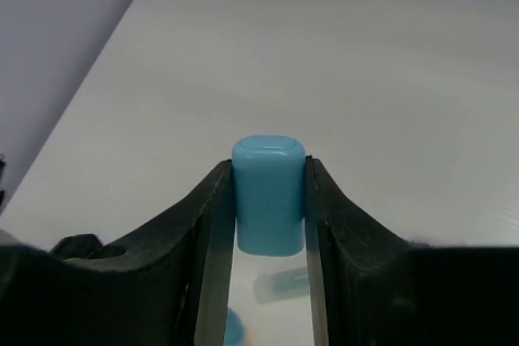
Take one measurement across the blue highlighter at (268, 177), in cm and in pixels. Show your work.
True size ≈ 4.0 cm
Endpoints: (268, 135), (268, 255)
Size in the image = 255 - 135 = 120 px
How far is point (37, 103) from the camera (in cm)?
64.0
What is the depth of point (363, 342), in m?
0.052
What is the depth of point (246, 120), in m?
0.510
